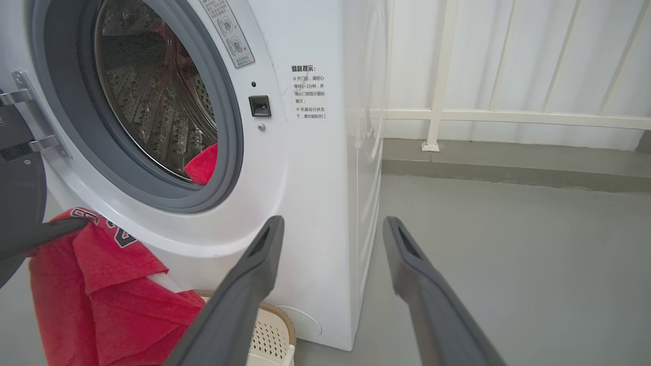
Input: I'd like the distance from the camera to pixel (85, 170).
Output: About 404 mm.
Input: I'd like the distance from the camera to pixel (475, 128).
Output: About 999 mm.
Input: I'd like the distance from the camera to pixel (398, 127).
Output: About 1027 mm.
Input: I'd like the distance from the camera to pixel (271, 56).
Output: About 212 mm.
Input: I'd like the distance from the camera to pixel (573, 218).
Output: About 689 mm.
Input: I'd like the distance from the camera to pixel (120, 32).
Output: About 426 mm.
